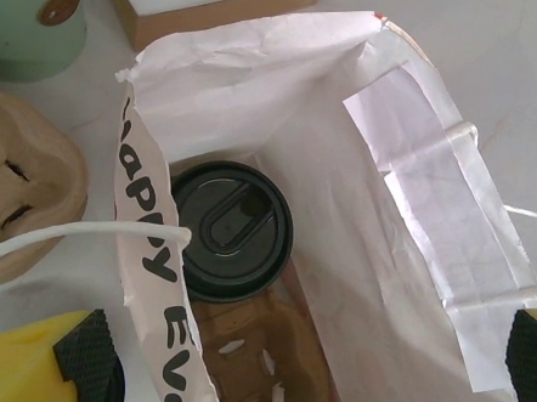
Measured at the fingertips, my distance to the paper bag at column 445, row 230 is 0.143 metres.
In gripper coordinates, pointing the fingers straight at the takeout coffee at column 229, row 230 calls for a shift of 0.046 metres to the left and 0.097 metres down.
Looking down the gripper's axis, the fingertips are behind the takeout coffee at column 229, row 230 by 0.176 metres.
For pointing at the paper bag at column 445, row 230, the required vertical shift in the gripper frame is down.
